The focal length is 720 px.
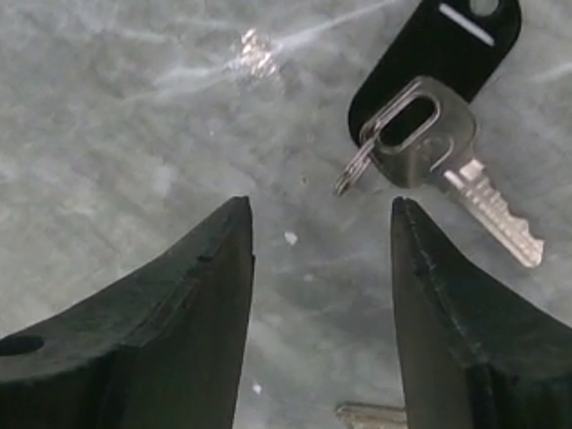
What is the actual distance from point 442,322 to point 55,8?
124 millimetres

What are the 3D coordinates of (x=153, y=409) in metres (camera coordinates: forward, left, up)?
(0.079, 0.014, -0.020)

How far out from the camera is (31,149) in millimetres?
180

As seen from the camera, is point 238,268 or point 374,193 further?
point 374,193

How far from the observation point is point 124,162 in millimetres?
177

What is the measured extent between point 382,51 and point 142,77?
0.06 metres

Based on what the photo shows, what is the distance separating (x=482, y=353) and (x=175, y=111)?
114 millimetres

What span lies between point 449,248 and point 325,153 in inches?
2.36

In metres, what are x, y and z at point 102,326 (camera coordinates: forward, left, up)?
(0.087, 0.021, -0.013)

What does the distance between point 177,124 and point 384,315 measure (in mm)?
69

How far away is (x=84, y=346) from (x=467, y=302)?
0.150 feet

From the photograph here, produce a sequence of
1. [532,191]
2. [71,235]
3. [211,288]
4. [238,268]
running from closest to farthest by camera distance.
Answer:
[211,288], [238,268], [532,191], [71,235]

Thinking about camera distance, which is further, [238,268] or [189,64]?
[189,64]

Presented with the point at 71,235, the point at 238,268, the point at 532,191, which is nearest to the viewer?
the point at 238,268

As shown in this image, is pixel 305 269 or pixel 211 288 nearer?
pixel 211 288

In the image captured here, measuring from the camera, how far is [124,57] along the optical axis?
0.548 ft

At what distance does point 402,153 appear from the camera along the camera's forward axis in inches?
6.30

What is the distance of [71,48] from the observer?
16.8 cm

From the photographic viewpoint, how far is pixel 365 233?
0.567 feet

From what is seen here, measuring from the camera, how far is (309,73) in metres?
0.16

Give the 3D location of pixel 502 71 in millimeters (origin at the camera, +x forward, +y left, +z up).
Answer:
(152, -48, 31)

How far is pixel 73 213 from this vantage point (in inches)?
7.29

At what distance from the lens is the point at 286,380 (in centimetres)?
19.2
